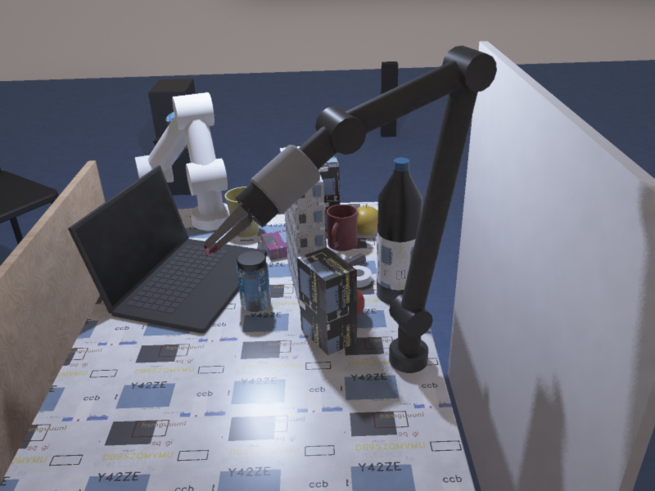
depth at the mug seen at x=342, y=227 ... 4.8 ft
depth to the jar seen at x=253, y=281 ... 4.0 ft
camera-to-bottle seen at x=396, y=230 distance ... 3.9 ft
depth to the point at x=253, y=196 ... 2.8 ft
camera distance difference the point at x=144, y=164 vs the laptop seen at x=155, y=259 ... 0.8 ft
